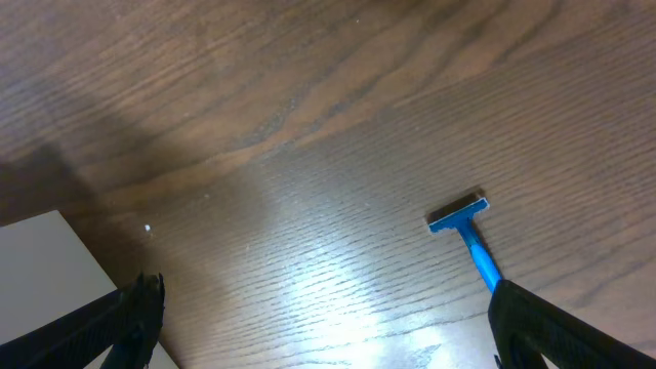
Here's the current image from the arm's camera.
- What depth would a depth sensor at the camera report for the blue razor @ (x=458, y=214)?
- 227 millimeters.
